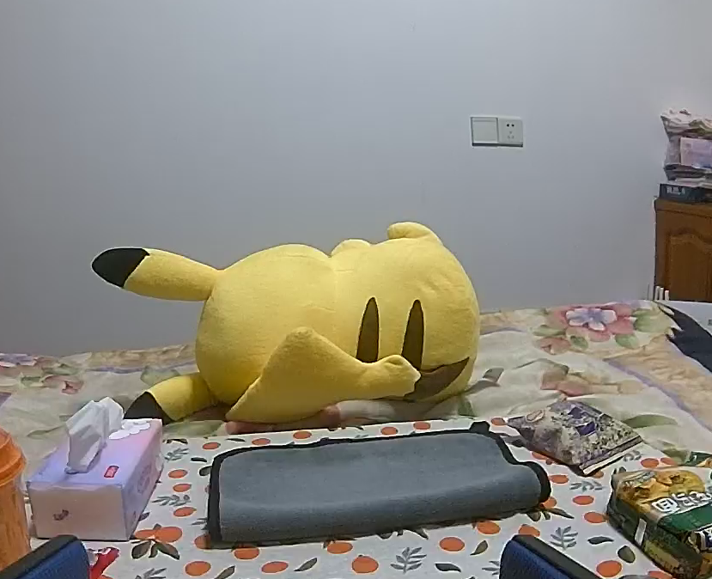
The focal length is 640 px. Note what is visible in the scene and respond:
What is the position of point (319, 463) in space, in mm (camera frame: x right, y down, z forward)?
(-37, 176, 633)

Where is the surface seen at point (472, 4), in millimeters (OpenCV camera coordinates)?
(381, -916, 1878)

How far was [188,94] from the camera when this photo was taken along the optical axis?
5.870 feet

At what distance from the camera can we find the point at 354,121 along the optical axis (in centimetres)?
188.1

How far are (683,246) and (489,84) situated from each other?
32.08 inches

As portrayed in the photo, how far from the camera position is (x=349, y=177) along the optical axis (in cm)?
190.6

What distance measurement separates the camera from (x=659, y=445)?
69.2 cm

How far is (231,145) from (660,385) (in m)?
1.363

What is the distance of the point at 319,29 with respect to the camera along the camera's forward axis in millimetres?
1821

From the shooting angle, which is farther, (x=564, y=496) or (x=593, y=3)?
(x=593, y=3)

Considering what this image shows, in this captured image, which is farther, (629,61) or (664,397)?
(629,61)

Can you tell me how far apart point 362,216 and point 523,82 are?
69.2 cm

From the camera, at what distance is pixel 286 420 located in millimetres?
783

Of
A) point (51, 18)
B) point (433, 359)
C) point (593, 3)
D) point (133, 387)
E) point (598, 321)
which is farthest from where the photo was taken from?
point (593, 3)

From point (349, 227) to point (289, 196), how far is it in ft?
0.664

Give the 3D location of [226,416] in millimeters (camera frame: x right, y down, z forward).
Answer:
(-172, 167, 826)

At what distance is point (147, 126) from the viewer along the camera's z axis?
178.2cm

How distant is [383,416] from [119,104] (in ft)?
4.514

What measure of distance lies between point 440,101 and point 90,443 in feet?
5.427

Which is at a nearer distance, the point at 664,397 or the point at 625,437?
the point at 625,437

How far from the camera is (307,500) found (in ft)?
1.753

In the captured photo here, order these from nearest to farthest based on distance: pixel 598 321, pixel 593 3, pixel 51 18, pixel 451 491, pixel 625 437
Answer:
pixel 451 491, pixel 625 437, pixel 598 321, pixel 51 18, pixel 593 3

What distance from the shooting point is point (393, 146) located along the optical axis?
191.1cm
